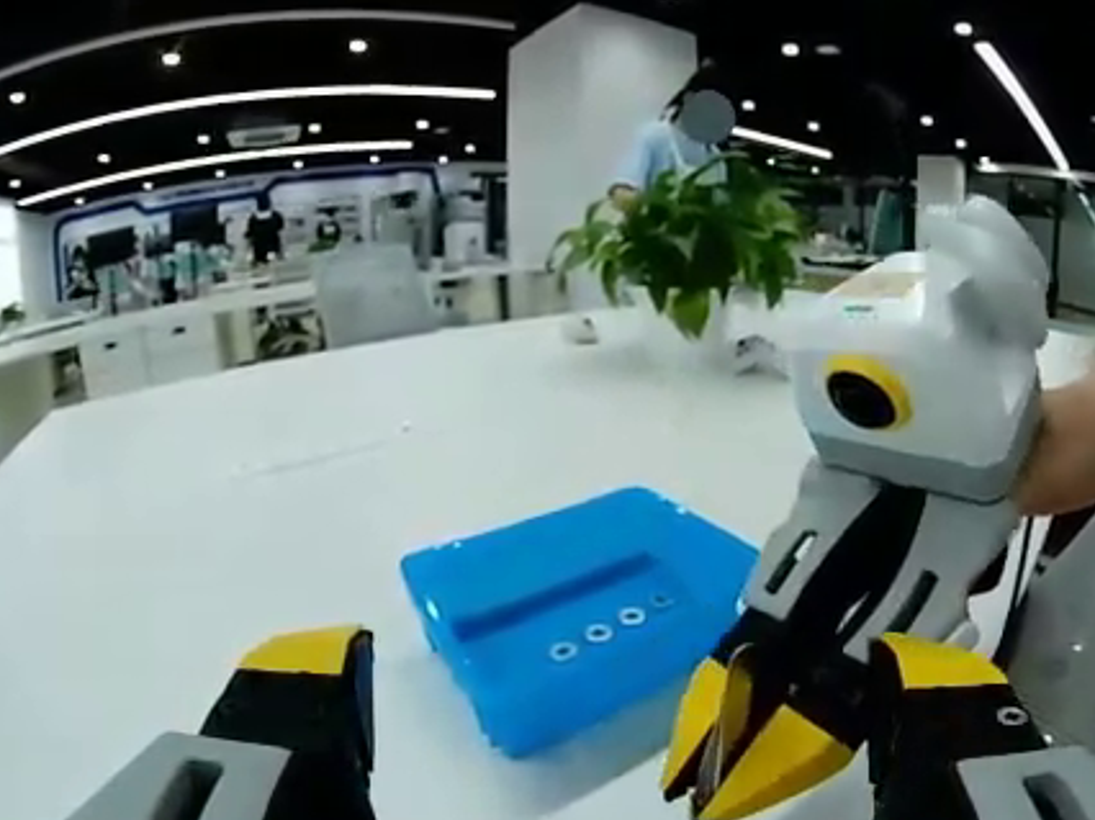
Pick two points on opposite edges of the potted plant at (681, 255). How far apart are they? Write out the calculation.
Actual size ≈ 31.8 cm
Opposite edges: (605, 288), (792, 209)
Apparent size = √((792 − 605)² + (288 − 209)²) = 203 px
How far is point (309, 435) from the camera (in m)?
0.571
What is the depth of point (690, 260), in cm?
75.5
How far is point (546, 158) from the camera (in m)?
3.412
